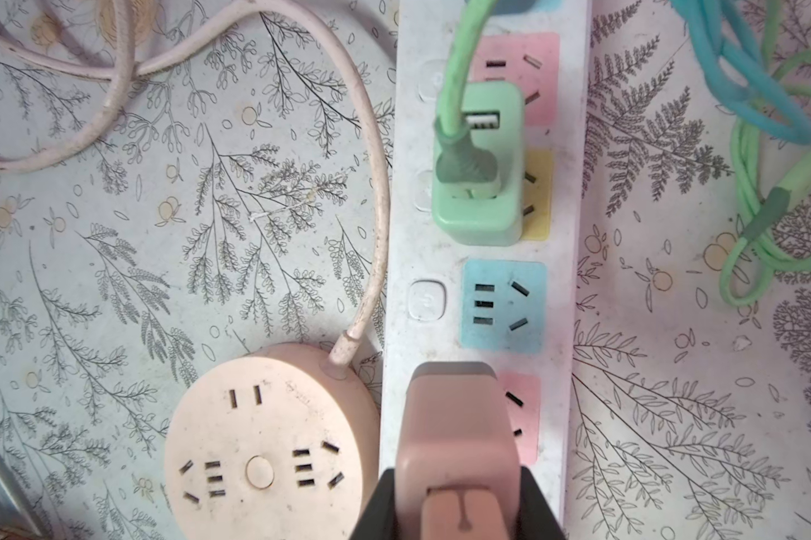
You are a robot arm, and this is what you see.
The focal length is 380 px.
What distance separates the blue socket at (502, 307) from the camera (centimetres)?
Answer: around 15.1 cm
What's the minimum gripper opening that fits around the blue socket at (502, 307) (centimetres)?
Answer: around 3.3 cm
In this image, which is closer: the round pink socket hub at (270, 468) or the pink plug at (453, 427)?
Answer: the pink plug
